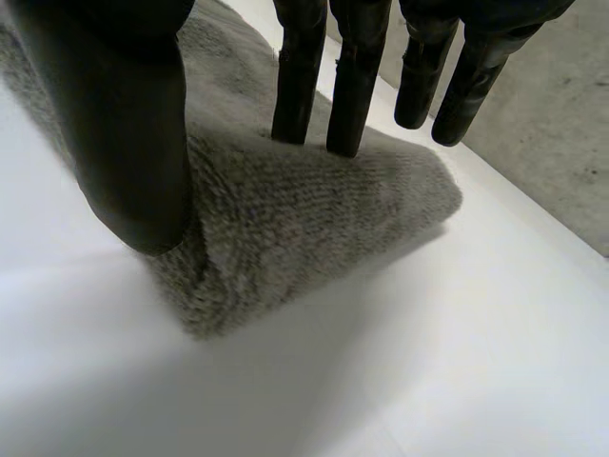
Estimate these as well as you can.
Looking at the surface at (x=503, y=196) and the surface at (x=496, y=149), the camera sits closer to the surface at (x=503, y=196).
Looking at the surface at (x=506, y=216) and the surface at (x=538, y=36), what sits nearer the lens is the surface at (x=506, y=216).
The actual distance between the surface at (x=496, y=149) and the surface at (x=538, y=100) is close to 88 mm.
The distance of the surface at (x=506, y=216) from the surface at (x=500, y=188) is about 87 mm.
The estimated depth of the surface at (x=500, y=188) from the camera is 535 mm.
